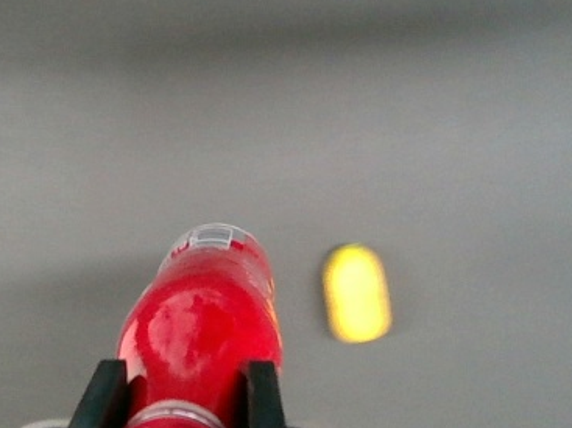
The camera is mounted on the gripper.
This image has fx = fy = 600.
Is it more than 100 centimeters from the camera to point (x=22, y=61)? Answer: no
